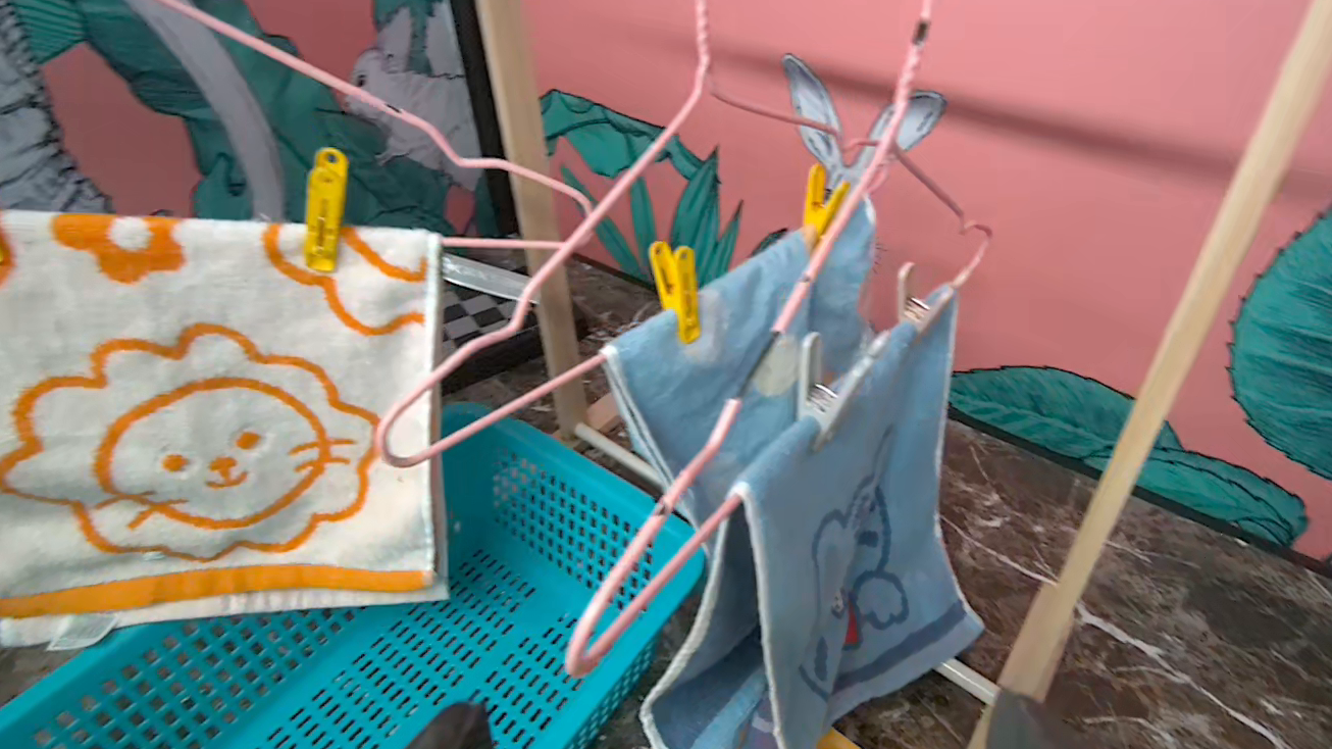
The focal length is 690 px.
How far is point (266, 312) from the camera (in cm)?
35.1
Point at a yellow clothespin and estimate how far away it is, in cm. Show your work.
Position in the image: (671, 265)
Endpoints: (670, 248), (682, 341)
Span in the image = sqrt((682 - 670)**2 + (341 - 248)**2) = 94 px
Physical span ~ 5.0 cm
Depth = focal length * physical span / span in the image = 690 * 5.0 / 94 = 36.7 cm
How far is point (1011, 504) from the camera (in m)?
0.60
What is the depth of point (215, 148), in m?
0.70
